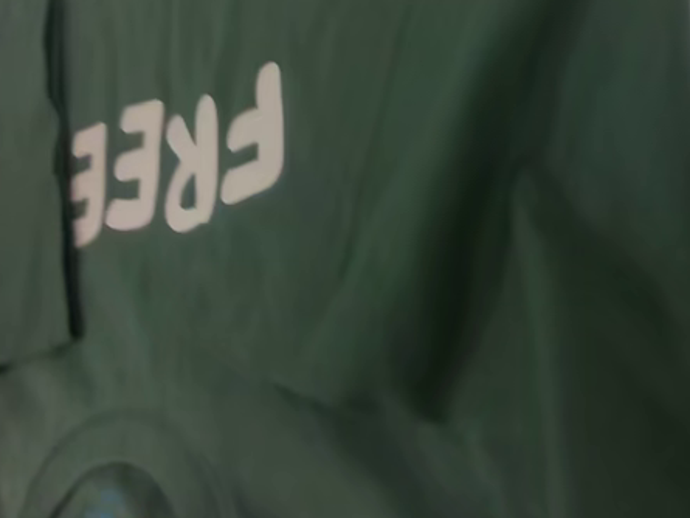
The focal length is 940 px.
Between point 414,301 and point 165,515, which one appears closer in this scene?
point 414,301

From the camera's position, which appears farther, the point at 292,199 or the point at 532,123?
the point at 292,199

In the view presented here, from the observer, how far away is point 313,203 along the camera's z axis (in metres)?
0.304

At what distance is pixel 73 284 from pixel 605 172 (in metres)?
0.262

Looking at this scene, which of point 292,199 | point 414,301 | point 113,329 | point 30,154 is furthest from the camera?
point 30,154

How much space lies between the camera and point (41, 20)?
0.476 m

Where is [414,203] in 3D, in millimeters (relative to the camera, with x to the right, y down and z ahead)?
(19, -15, 249)

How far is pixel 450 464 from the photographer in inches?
9.69

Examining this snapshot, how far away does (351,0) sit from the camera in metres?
0.305

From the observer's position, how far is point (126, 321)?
0.376 metres

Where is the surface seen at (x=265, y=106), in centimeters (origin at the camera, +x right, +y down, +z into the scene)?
(-2.8, -5.3, 33.0)

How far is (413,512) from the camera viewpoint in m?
0.249

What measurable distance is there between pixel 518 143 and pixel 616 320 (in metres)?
0.056

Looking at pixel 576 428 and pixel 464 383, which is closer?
pixel 576 428

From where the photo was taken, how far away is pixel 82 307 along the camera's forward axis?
40.5 cm

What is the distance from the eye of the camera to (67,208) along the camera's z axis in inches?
16.93

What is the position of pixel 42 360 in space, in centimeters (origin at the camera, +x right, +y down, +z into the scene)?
(-13.0, 4.4, 42.3)

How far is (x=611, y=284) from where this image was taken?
21.7 cm

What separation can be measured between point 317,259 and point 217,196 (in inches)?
2.46

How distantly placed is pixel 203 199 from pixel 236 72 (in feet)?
0.158

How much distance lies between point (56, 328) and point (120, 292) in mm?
49

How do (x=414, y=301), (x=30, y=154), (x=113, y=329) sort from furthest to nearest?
(x=30, y=154), (x=113, y=329), (x=414, y=301)

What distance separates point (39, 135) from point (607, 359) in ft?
1.079
